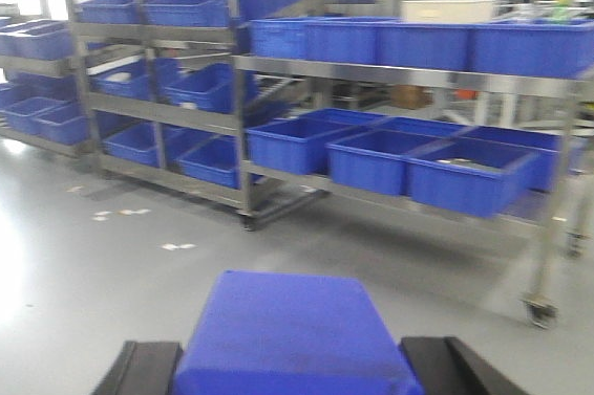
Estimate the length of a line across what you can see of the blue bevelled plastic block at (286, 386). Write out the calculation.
True size ≈ 4.2 cm
Opposite edges: (173, 386), (419, 386)
Size in the image = 419 − 173 = 246 px
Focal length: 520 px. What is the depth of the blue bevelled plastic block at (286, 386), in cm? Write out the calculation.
Depth = focal length × true size / size in the image = 520 × 4.2 / 246 = 8.9 cm
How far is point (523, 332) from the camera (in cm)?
178.7
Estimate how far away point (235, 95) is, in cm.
238.6
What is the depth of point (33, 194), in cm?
323.6
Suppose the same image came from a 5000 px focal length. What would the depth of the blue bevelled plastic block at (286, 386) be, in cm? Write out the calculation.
Depth = focal length × true size / size in the image = 5000 × 4.2 / 246 = 85.4 cm
